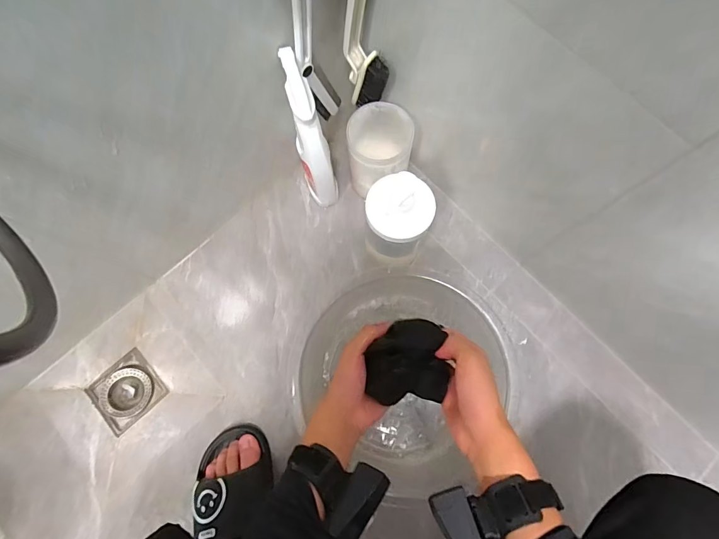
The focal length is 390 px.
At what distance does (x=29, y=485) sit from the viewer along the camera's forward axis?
584mm

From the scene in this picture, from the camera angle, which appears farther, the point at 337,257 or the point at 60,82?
the point at 337,257

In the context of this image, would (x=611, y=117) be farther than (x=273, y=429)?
No

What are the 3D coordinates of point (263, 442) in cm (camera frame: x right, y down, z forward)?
(-14.7, 26.4, 59.8)

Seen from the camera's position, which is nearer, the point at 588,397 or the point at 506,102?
the point at 506,102

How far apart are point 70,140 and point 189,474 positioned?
0.48 metres

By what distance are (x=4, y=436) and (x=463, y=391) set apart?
0.70 meters

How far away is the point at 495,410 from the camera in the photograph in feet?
1.21

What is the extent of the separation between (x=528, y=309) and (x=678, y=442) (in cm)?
28.5

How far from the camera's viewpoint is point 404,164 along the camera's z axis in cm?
59.7

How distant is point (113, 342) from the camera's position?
0.65m

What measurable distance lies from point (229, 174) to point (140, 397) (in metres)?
0.39

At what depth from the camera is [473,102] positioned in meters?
0.48

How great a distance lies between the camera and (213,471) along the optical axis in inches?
22.13

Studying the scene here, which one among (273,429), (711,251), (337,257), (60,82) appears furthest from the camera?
(337,257)

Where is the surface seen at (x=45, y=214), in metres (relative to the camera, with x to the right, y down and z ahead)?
(-0.339, -0.059, 0.422)

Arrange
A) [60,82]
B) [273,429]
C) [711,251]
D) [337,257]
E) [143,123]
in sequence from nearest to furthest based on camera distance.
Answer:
[60,82] < [711,251] < [143,123] < [273,429] < [337,257]

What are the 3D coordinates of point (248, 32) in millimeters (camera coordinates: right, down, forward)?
(-123, -264, 435)

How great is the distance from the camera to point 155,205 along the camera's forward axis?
538 millimetres

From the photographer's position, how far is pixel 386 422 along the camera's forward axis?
1.966ft

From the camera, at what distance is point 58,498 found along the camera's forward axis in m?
0.58

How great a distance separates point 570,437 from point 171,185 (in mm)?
690

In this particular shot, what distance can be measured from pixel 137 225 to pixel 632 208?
23.74 inches
